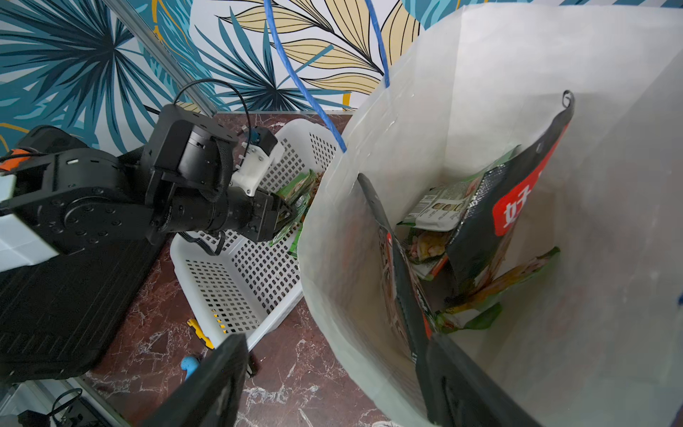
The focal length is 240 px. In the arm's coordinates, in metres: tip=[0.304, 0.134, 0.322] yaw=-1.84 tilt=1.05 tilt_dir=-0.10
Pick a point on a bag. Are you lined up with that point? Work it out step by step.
Bag: at (580, 347)
Going straight down, the gripper lands at: (361, 354)
Offset right in the image ≈ 0.134 m
Offset up in the image ≈ 0.007 m
Image right, in the arm's axes = (cos(yaw), sin(yaw)) = (cos(-1.84), sin(-1.84)) = (-0.266, -0.964)
Image up, in the arm's axes = (-sin(yaw), cos(yaw)) = (0.964, -0.266)
Move = offset right × image right + offset up × image up = 0.134 × (-0.266, -0.964) + 0.007 × (0.964, -0.266) = (-0.029, -0.131) m
Target = tip + move = (0.304, 0.134) + (-0.029, -0.131) = (0.275, 0.003) m
Length of the move = √((-0.029)² + (-0.131)²) = 0.134 m
Lined up (within 0.02 m)? 0.134 ≥ 0.02, so no
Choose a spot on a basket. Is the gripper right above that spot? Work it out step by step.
Basket: at (243, 291)
Going straight down, the gripper lands at: (361, 354)
Offset right in the image ≈ -0.272 m
Offset up in the image ≈ 0.113 m
Image right, in the arm's axes = (cos(yaw), sin(yaw)) = (cos(-1.84), sin(-1.84)) = (-0.266, -0.964)
Image up, in the arm's axes = (-sin(yaw), cos(yaw)) = (0.964, -0.266)
Move = offset right × image right + offset up × image up = -0.272 × (-0.266, -0.964) + 0.113 × (0.964, -0.266) = (0.181, 0.232) m
Target = tip + move = (0.304, 0.134) + (0.181, 0.232) = (0.485, 0.366) m
Length of the move = √(0.181² + 0.232²) = 0.294 m
Lined up (within 0.02 m)? 0.294 ≥ 0.02, so no
